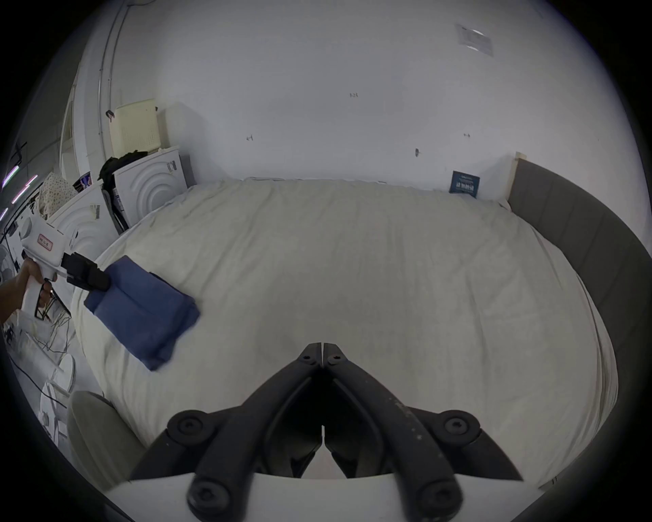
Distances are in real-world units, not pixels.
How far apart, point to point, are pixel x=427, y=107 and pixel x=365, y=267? Straight line: 0.939m.
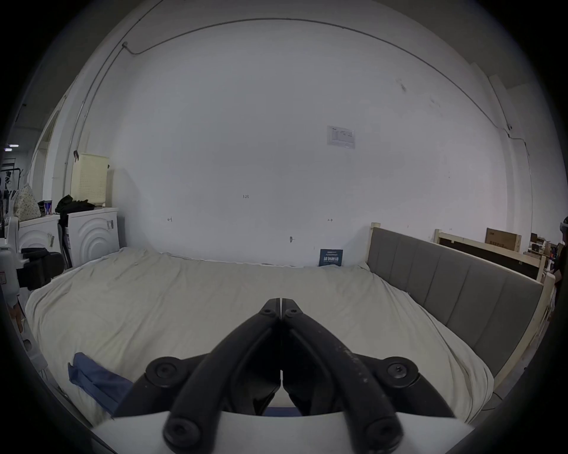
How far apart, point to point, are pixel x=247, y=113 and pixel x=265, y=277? Straight line: 1.168m.
